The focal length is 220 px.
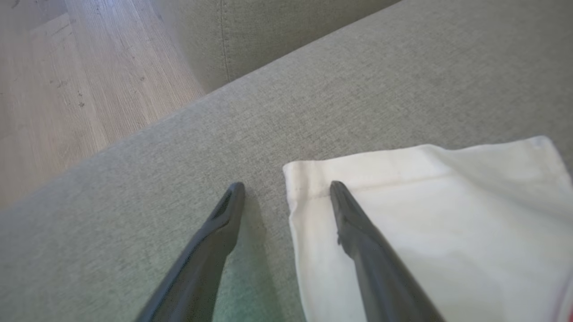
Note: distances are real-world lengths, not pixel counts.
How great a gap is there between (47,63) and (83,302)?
2.616ft

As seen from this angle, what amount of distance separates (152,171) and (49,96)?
706 mm

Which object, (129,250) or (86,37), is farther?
(86,37)

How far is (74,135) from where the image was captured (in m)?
0.506

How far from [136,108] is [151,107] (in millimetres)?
39

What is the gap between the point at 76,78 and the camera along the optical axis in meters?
0.543

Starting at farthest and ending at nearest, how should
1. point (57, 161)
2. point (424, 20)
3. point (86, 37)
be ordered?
point (86, 37) > point (57, 161) > point (424, 20)

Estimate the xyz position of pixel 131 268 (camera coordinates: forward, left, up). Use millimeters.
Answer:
(102, 74, -47)

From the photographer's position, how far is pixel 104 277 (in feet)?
0.335

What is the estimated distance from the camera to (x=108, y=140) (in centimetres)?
50.3

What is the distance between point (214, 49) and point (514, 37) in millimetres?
261

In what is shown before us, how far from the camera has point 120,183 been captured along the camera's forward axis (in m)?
0.117

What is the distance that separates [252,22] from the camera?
0.219 meters

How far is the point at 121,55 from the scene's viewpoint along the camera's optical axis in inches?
21.97

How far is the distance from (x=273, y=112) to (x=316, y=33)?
0.179 metres

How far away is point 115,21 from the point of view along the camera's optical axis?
0.583 m

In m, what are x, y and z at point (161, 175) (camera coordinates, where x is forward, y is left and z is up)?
(0.118, 0.068, -0.003)

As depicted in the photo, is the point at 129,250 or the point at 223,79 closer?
the point at 129,250

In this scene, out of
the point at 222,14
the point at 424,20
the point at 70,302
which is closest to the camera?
the point at 70,302

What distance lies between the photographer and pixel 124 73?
1.790ft

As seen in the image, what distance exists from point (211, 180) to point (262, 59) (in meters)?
0.193

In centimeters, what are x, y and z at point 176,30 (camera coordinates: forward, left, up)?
(26.8, 13.7, 17.6)
